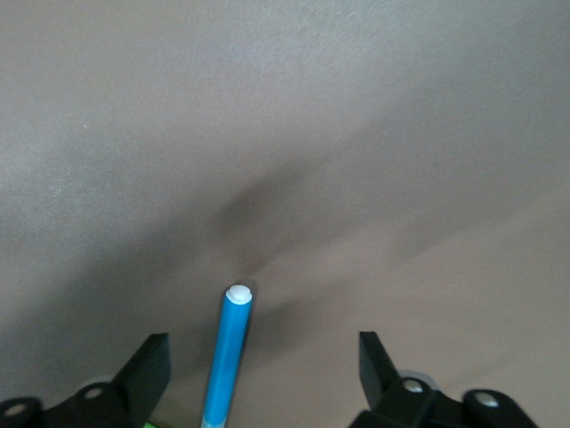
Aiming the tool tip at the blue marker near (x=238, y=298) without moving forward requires 1.7 cm to the left and 0.7 cm up.
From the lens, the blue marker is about 20.0 cm away.
